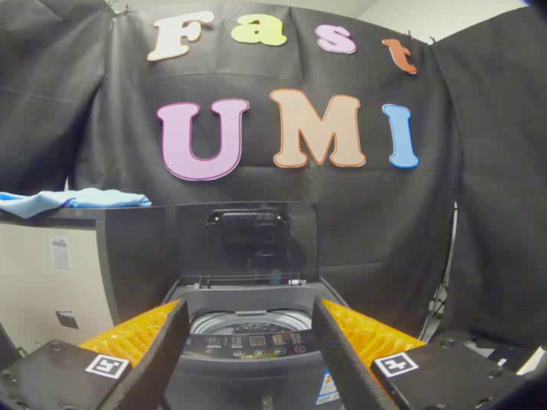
Q1. What depth would a depth sensor at the camera report for point (158, 168)? Report lengths in inches. Just the number.
A1. 30.1

Q2. What depth would a depth sensor at the camera report for point (248, 59)? Report lengths in inches. Just the number.
A2. 32.5

Q3. What depth would a depth sensor at the camera report for point (111, 174)? Report lengths in inches. Just the number.
A3. 29.1

Q4. What depth would a depth sensor at the camera report for point (414, 102)? Report lengths in inches. Just the number.
A4. 36.8

Q5. What depth would a depth sensor at the camera report for point (222, 178)? Report lengths in inches. Just the number.
A5. 31.2

Q6. What depth would a depth sensor at the camera report for point (375, 53)? Report lengths in inches. Just the number.
A6. 36.3

